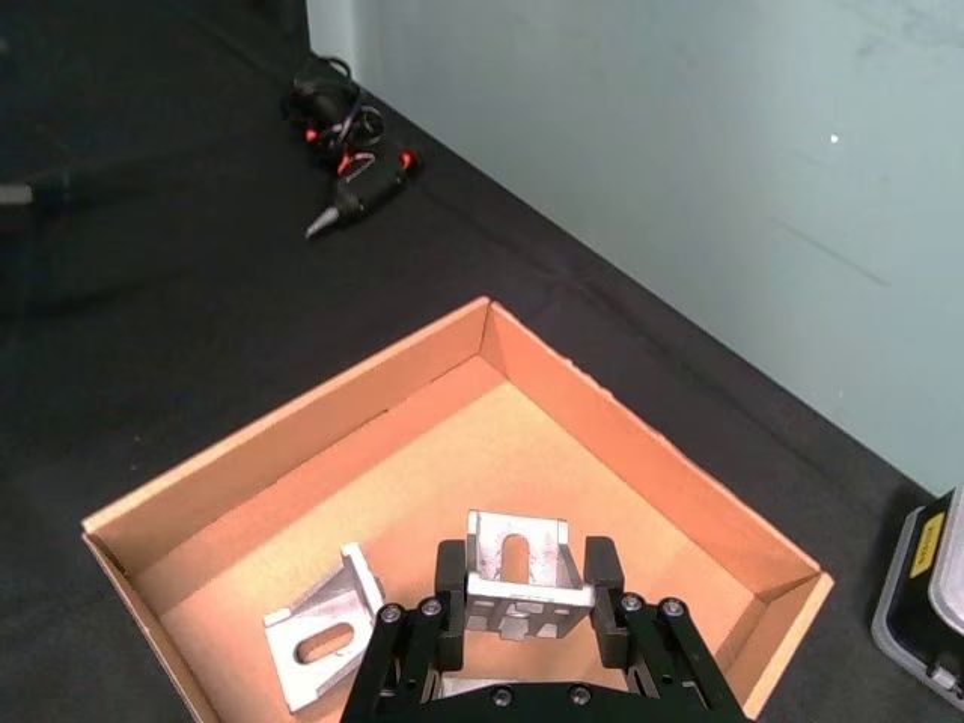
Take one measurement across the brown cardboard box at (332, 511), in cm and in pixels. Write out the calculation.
Physical size: about 25.4 cm
Endpoints: (93, 514), (746, 506)
Size in pixels = sqrt((746 - 93)^2 + (514 - 506)^2) = 653 px
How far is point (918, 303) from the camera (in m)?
0.53
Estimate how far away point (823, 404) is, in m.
0.65
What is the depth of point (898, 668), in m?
0.26
